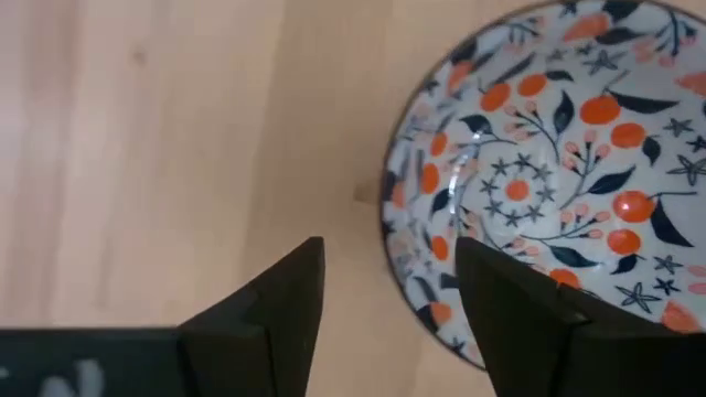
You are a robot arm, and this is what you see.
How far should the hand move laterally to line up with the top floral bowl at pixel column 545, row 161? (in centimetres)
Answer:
7.5 centimetres to the right
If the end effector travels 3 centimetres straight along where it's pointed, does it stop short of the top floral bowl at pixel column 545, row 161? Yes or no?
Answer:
Yes
